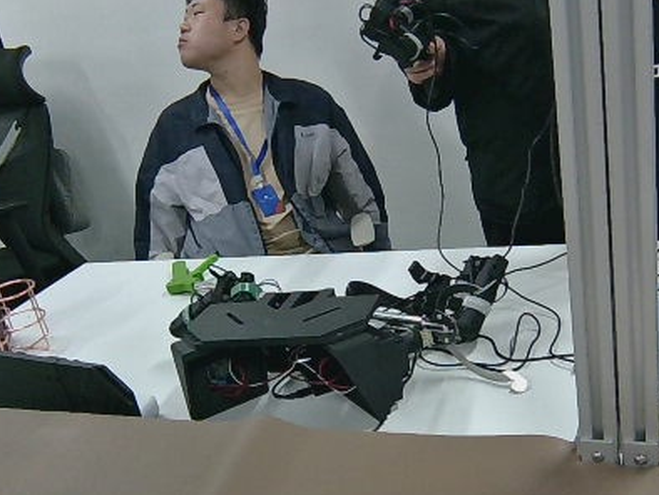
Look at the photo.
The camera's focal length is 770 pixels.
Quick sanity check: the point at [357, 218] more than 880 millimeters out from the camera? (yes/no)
yes
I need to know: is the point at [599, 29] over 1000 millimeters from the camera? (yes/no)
no
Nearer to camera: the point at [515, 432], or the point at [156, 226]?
point at [515, 432]
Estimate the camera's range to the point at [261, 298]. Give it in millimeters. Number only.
1057
